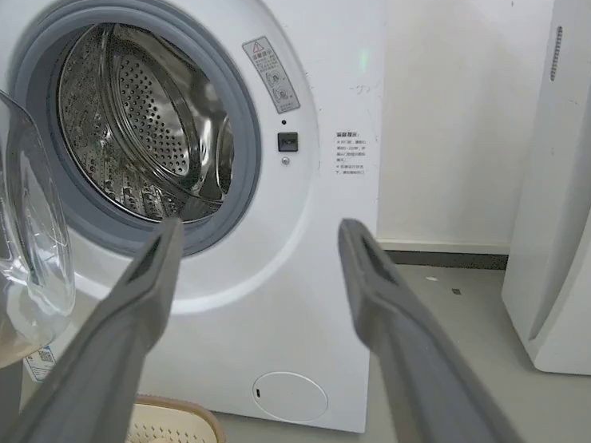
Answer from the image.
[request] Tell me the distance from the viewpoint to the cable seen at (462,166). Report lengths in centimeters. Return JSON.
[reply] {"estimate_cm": null}
[request] Can the camera see the machine right now? Return JSON.
[reply] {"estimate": true}
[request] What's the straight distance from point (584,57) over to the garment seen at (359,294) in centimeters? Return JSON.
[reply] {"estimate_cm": null}
